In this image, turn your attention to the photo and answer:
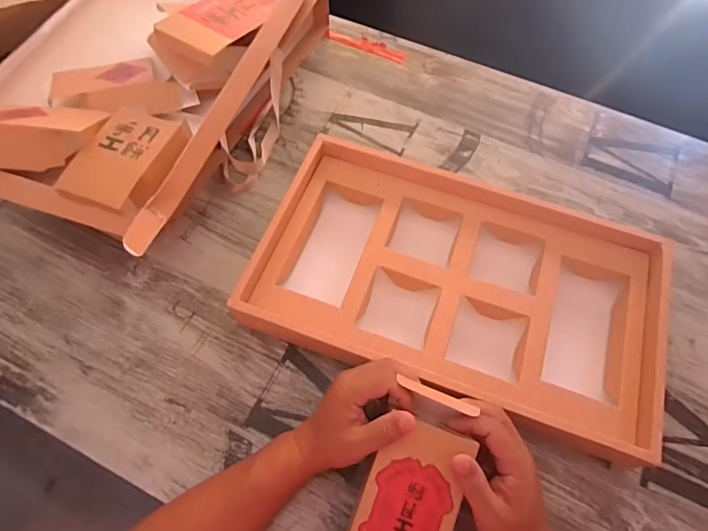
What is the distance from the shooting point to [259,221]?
2.084 feet

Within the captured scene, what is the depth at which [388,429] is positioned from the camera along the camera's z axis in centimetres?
40.3

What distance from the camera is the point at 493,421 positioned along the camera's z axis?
0.42m

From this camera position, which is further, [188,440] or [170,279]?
[170,279]

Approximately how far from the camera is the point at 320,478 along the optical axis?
0.49 metres

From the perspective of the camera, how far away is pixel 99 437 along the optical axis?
497 mm

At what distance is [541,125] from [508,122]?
54 mm

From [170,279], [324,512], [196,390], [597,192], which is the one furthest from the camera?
[597,192]

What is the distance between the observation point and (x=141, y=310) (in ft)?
1.86

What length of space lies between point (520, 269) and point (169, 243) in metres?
0.48

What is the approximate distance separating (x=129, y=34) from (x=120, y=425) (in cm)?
62.2

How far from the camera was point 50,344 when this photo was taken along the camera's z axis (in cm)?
54.4

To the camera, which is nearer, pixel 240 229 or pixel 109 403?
pixel 109 403

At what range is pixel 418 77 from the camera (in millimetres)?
769

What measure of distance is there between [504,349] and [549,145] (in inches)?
14.38

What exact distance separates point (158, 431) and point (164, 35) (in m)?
0.48

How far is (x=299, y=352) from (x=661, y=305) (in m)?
0.43

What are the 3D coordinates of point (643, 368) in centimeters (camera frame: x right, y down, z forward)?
(32.4, 11.6, 49.9)

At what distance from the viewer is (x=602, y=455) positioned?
19.58 inches

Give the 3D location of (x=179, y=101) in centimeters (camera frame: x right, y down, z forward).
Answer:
(-23.6, -22.2, 60.5)

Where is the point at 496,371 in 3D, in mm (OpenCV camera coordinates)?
(166, 123, 518)

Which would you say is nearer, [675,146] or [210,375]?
[210,375]

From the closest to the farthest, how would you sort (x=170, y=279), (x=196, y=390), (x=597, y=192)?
(x=196, y=390)
(x=170, y=279)
(x=597, y=192)
